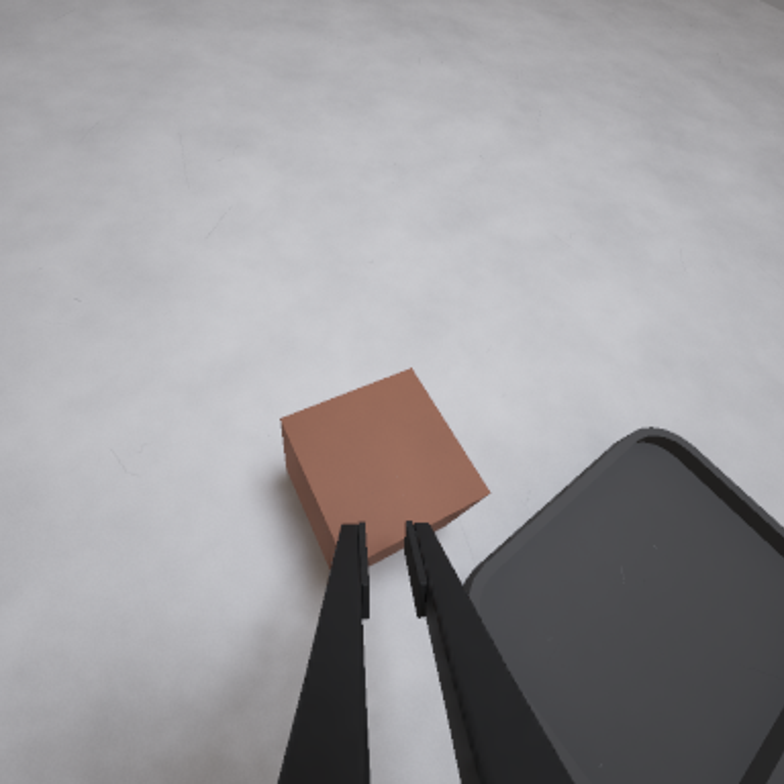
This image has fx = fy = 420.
### What's the distance to point (744, 474) from the camera position?
Depth: 21.4 cm.

### How far must you still advance to be level with the tray @ (666, 623)?
3.7 cm in the pointing direction.

### how far ahead of the gripper tips is the block @ (378, 464) along its axis
3.2 cm in the pointing direction.

### Do you need to move left to be aligned with the tray @ (666, 623)? Answer yes or no.
No

### hmm, point (744, 474)... left of my hand or right?
Right for point (744, 474).

### If I want the jaws centered on the block @ (378, 464) vertically in the wrist view, how far up or down do I go?
A correction of 0.4 cm up.

### Tell me the sideways distance I'd have to cover to line up with point (399, 384).
Approximately 1.0 cm to the right.

